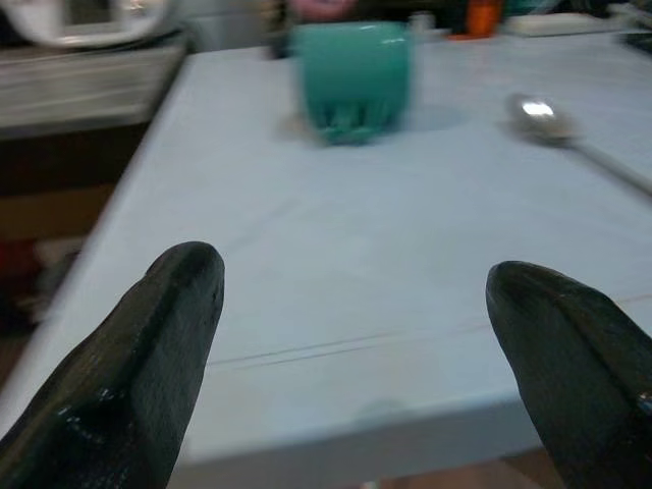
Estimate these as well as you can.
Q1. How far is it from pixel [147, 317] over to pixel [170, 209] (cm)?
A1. 21.5 cm

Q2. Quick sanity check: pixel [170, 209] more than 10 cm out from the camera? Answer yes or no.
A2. Yes

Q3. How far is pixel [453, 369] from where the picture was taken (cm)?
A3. 15.4 cm

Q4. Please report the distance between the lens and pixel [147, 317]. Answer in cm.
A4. 6.7 cm

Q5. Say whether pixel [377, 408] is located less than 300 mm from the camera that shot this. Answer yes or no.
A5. Yes

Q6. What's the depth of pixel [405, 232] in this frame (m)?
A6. 0.226 m

